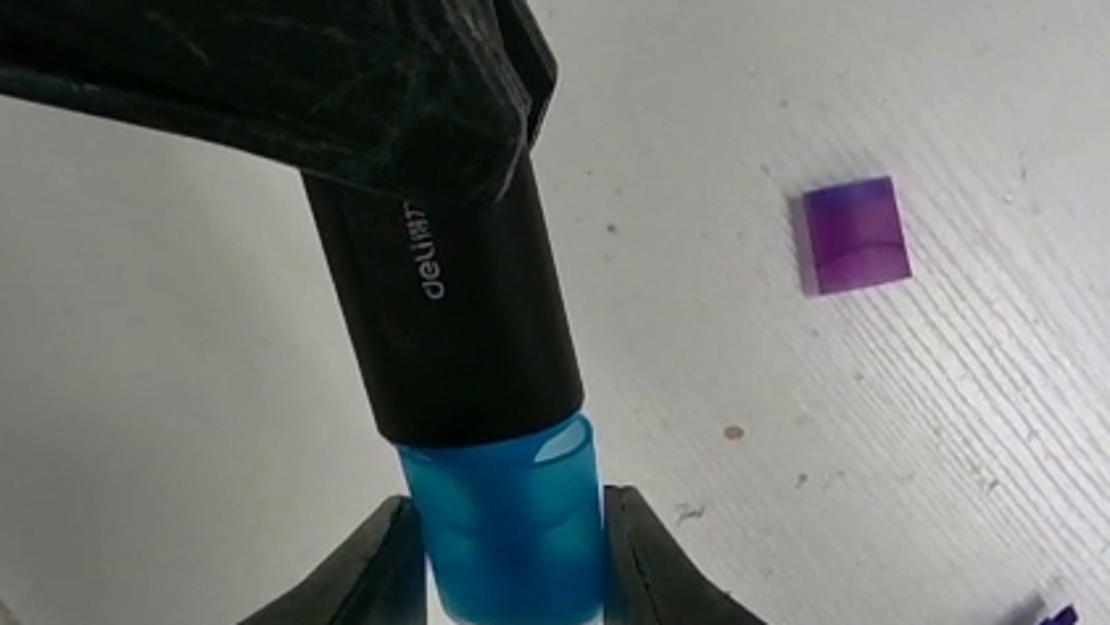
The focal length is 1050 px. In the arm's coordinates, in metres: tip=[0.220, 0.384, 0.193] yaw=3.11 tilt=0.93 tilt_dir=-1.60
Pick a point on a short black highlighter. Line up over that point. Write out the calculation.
Short black highlighter: at (457, 304)
Spot straight below the gripper: (516, 511)
Gap right in the image ≈ -0.006 m
Gap up in the image ≈ 0.026 m
Image right, in the arm's axes = (cos(yaw), sin(yaw)) = (cos(3.11), sin(3.11)) = (-1.000, 0.032)
Image up, in the arm's axes = (-sin(yaw), cos(yaw)) = (-0.032, -1.000)
Move = gap right × image right + gap up × image up = -0.006 × (-1.000, 0.032) + 0.026 × (-0.032, -1.000) = (0.005, -0.026) m
Target = tip + move = (0.220, 0.384) + (0.005, -0.026) = (0.225, 0.358) m
Length of the move = √(0.005² + (-0.026)²) = 0.026 m
Lined up to begin with (within 0.02 m)? 0.026 ≥ 0.02, so no
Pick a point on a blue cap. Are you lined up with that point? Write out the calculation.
Blue cap: at (496, 502)
Spot straight below the gripper: (516, 511)
Gap right in the image ≈ -0.002 m
Gap up in the image ≈ 0.002 m
Image right, in the arm's axes = (cos(yaw), sin(yaw)) = (cos(3.11), sin(3.11)) = (-1.000, 0.032)
Image up, in the arm's axes = (-sin(yaw), cos(yaw)) = (-0.032, -1.000)
Move = gap right × image right + gap up × image up = -0.002 × (-1.000, 0.032) + 0.002 × (-0.032, -1.000) = (0.002, -0.002) m
Target = tip + move = (0.220, 0.384) + (0.002, -0.002) = (0.222, 0.382) m
Length of the move = √(0.002² + (-0.002)²) = 0.003 m
Lined up (within 0.02 m)? 0.003 < 0.02, so yes
